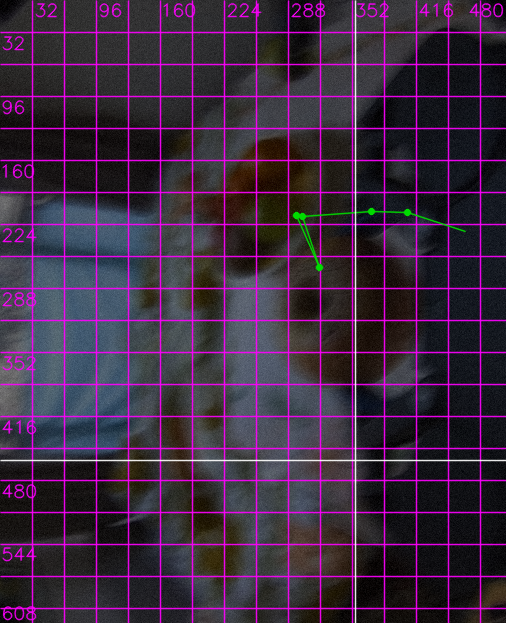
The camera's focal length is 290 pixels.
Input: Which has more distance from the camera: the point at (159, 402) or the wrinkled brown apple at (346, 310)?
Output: The point at (159, 402)
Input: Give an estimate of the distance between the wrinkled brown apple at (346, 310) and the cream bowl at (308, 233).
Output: 19.9 cm
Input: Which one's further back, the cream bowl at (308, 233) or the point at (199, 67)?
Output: The point at (199, 67)
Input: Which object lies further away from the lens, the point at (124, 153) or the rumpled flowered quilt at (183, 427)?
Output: The point at (124, 153)
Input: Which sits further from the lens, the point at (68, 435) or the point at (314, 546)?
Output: The point at (68, 435)
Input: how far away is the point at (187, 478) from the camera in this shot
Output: 76.8 cm
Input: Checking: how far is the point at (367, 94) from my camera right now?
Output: 25.5 cm
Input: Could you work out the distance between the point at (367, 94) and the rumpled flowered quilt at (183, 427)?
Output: 91.9 cm
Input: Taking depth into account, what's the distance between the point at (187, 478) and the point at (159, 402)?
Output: 26.0 cm
